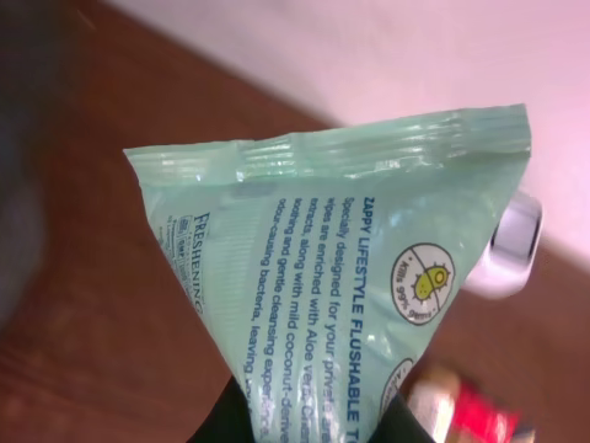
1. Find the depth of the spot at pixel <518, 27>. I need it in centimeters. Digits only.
37.5
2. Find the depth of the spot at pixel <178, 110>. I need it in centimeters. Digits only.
49.4
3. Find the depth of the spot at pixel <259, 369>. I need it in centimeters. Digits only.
7.0
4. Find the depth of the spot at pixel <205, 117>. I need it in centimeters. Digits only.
50.5
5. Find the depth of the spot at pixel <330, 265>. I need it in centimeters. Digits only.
7.6
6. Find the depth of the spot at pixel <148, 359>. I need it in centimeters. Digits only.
39.3
